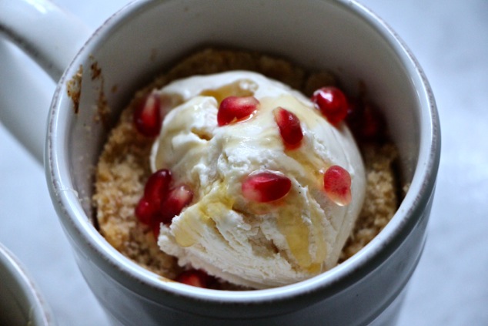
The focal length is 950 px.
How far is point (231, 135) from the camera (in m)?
0.213
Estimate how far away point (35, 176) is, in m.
0.297
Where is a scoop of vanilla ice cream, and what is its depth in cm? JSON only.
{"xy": [239, 156], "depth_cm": 20.7}
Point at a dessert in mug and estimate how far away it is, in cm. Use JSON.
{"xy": [244, 174], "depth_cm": 20.6}
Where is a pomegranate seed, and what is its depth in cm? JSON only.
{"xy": [265, 186], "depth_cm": 20.2}
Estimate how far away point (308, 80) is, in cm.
24.8
